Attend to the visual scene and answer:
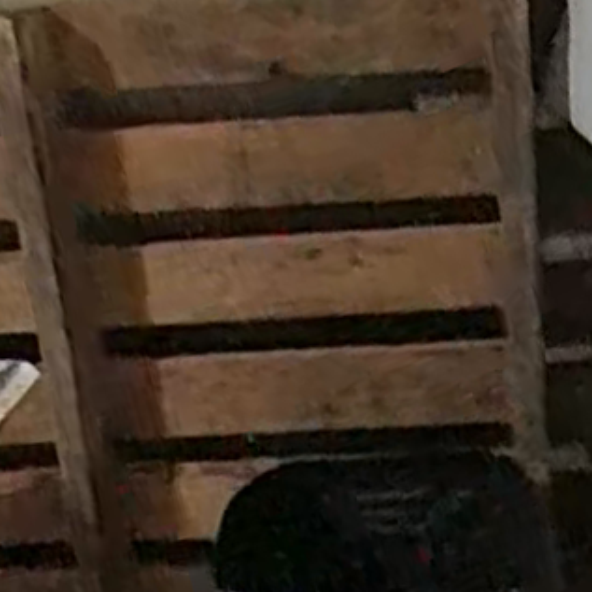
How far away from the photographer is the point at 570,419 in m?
1.415

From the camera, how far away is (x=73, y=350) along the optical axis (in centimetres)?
132.9

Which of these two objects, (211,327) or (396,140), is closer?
(396,140)

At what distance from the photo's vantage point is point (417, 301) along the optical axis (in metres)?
1.262

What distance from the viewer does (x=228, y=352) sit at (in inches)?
51.72

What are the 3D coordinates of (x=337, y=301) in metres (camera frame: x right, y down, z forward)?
(0.042, 0.005, 1.293)

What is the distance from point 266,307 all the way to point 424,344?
167 mm

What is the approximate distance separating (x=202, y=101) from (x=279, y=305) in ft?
0.737

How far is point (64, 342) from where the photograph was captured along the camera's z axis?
4.352 feet

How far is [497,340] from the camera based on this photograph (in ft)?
4.058

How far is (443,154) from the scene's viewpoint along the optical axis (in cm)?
117.4

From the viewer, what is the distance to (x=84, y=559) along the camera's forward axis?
1428 millimetres

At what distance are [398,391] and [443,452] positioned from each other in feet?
0.285

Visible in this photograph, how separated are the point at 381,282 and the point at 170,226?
21.6 centimetres

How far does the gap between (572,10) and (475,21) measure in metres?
0.115

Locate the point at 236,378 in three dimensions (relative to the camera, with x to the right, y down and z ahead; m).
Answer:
(-0.060, 0.084, 1.323)

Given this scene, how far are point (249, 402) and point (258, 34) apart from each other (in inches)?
15.13

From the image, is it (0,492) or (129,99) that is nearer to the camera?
(129,99)

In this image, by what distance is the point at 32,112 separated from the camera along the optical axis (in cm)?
121.7

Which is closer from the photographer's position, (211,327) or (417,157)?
(417,157)

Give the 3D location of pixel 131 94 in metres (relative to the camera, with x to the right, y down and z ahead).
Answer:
(-0.152, -0.188, 1.211)
